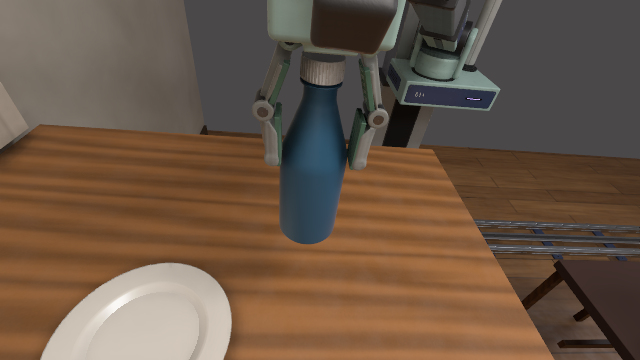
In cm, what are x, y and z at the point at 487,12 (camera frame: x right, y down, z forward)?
(59.3, -59.3, 103.8)

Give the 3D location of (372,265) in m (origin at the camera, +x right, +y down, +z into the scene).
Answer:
(0.093, 0.151, 0.517)

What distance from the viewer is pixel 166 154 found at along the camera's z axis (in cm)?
68.8

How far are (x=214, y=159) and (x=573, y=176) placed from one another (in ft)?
9.965

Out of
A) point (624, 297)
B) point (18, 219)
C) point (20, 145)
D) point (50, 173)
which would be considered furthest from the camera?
point (624, 297)

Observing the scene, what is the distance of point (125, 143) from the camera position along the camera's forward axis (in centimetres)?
70.2

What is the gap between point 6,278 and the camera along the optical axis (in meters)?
0.433

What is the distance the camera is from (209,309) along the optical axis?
417 millimetres

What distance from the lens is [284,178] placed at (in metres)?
0.256

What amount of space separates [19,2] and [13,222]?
0.618 m

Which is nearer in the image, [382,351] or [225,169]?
[382,351]

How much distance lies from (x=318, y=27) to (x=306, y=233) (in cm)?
22.0

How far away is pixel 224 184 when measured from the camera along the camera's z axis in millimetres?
632

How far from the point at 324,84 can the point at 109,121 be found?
4.085 ft

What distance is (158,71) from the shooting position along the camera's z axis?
4.975 feet

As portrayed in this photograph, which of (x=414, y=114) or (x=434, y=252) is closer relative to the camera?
(x=434, y=252)

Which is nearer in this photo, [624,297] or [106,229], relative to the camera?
[106,229]

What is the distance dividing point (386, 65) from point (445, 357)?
117.5 cm

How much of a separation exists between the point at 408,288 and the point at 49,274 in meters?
0.561

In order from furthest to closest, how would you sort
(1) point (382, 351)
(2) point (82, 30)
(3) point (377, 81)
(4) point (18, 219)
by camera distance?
(2) point (82, 30) → (4) point (18, 219) → (1) point (382, 351) → (3) point (377, 81)

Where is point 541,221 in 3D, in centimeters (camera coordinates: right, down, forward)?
(154.4, 28.9, 204.3)

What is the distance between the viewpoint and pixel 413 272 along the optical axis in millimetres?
515

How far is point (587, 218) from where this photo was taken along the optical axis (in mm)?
2120
